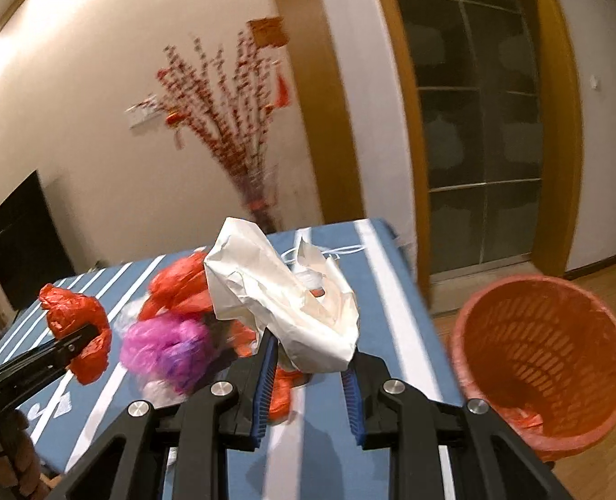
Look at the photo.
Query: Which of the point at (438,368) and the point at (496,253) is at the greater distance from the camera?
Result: the point at (496,253)
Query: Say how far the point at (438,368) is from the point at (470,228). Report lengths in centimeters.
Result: about 138.5 cm
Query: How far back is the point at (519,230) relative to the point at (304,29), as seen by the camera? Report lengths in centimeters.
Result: about 62.2 cm
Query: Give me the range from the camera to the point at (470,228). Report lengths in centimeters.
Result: about 137.2 cm
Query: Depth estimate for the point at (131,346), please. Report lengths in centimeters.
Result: about 28.5 cm
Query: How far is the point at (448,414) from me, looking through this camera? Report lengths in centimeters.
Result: about 6.5 cm
